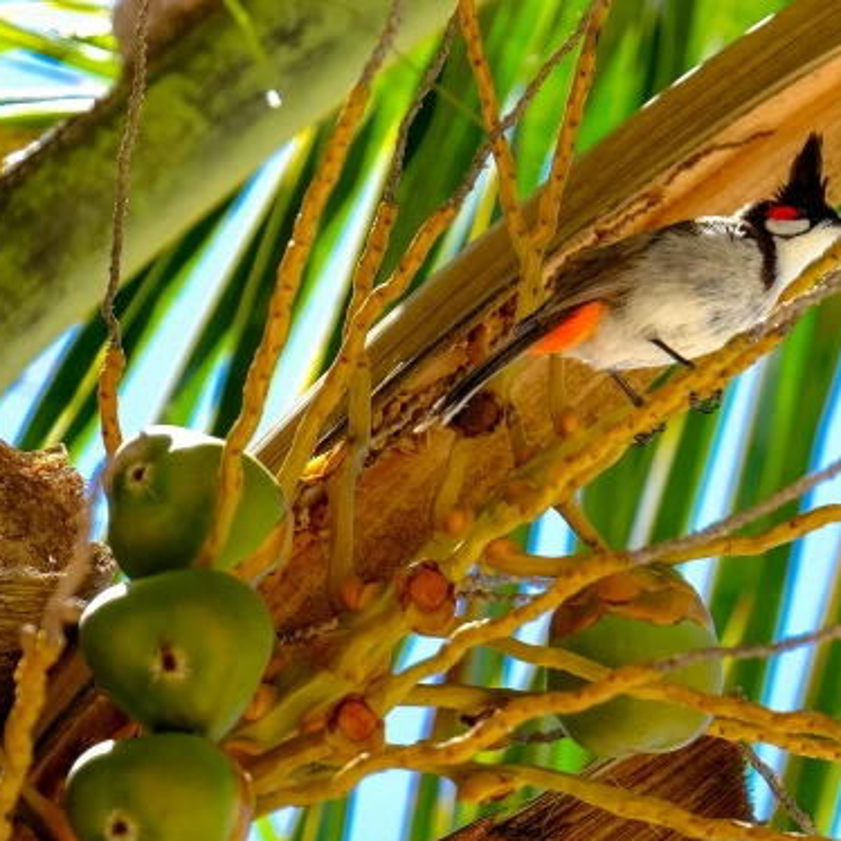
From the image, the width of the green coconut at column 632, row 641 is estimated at 7.1 cm.
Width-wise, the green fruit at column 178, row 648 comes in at 7.0 cm.
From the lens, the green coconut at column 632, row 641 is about 123.7 cm away.
